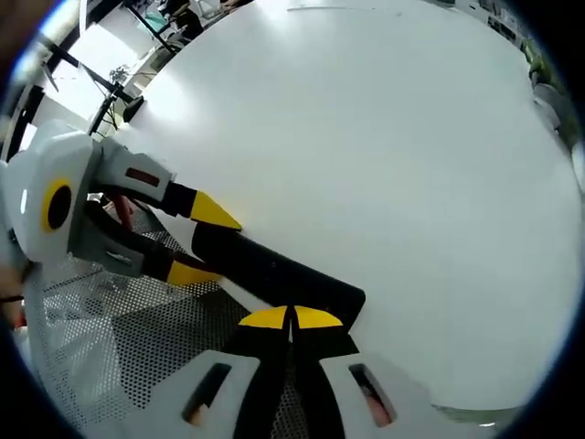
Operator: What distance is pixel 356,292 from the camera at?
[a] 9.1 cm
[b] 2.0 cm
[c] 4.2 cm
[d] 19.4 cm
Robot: a
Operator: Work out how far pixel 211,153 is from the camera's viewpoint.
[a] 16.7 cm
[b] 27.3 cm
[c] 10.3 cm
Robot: a
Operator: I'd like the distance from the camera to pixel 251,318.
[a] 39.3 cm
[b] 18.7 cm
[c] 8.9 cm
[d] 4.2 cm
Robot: c
